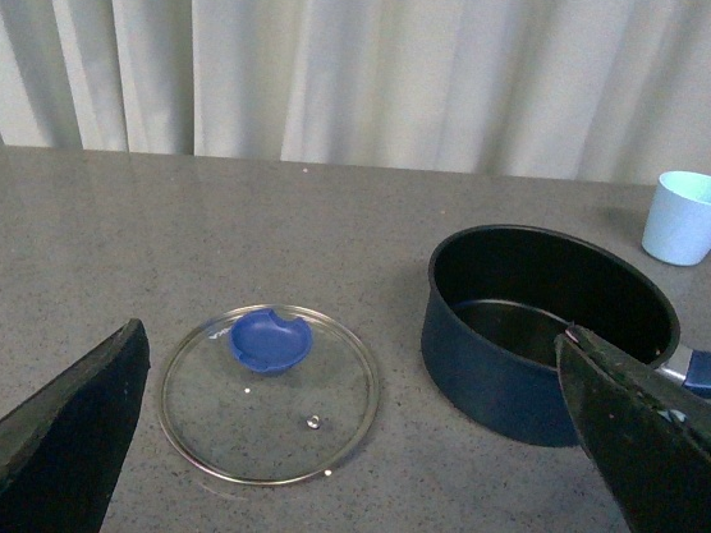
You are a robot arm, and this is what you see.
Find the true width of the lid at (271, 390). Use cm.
I'd put it at 16.8 cm.

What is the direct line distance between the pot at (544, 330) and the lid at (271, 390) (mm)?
About 247 mm.

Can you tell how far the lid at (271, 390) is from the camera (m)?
Roughly 0.389 m.

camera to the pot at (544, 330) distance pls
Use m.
0.449 m, roughly.

